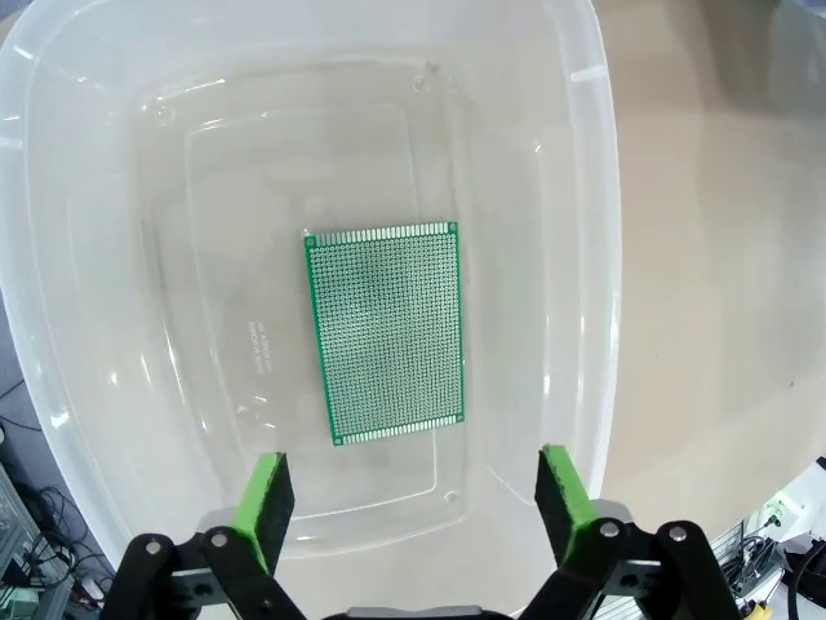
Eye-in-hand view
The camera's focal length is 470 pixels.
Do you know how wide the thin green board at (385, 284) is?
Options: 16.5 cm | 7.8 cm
7.8 cm
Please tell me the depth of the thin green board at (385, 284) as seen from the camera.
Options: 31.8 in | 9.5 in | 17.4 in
9.5 in
